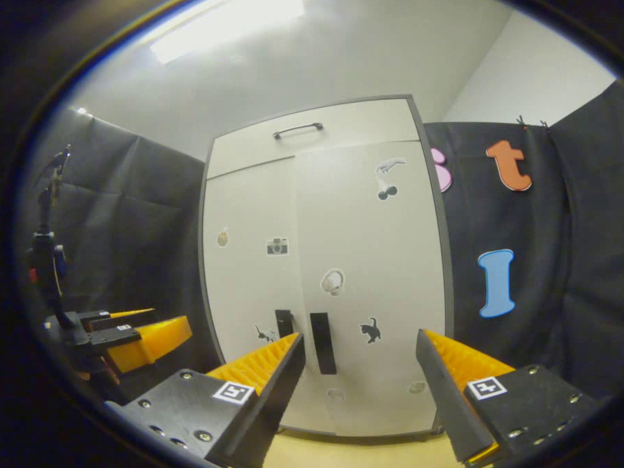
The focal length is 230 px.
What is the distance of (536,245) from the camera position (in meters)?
0.524

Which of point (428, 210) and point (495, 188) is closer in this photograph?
point (428, 210)

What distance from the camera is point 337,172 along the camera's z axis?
1.313ft

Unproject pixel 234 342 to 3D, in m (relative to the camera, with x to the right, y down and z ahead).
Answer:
(-0.191, 0.269, 0.429)

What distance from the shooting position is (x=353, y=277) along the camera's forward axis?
365 mm

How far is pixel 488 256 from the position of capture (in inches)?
24.87

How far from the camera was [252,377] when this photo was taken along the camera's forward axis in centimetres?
8.8

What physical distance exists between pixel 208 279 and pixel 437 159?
3.091 feet

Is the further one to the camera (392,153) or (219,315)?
(219,315)

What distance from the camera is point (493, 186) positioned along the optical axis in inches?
25.24

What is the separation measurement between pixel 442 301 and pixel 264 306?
13.41 inches

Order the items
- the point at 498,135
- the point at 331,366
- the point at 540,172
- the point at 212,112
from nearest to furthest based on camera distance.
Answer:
the point at 331,366, the point at 540,172, the point at 498,135, the point at 212,112

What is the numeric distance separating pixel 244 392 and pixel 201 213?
1.640ft

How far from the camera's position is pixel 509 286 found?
57.0cm

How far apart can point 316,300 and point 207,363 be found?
2.585ft

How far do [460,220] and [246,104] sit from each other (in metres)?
1.815

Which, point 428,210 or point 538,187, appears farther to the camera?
point 538,187

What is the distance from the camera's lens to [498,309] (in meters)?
0.578

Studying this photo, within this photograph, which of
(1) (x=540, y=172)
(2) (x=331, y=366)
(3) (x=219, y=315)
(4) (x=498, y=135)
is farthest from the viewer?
(4) (x=498, y=135)

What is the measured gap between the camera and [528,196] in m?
0.556

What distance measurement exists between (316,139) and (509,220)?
0.778m

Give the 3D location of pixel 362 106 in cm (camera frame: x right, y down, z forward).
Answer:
(9.8, -33.8, 42.7)

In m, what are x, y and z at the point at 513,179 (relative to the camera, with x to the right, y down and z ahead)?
(0.795, -0.276, 0.592)
